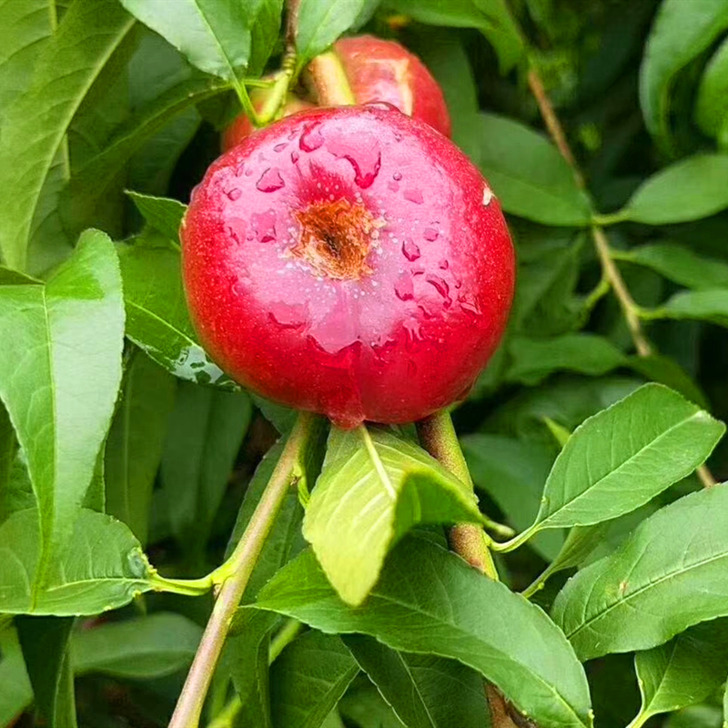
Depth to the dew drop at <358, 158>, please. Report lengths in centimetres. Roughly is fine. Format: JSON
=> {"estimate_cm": 32}
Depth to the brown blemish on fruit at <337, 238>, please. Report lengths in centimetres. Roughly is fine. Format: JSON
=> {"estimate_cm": 33}
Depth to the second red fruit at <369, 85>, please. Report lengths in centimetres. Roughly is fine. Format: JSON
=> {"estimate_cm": 40}
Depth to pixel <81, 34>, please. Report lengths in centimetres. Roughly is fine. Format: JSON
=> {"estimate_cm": 39}
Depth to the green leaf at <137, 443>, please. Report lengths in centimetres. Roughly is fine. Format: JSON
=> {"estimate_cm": 43}
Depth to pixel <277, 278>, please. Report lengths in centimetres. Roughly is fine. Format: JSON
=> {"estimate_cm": 32}
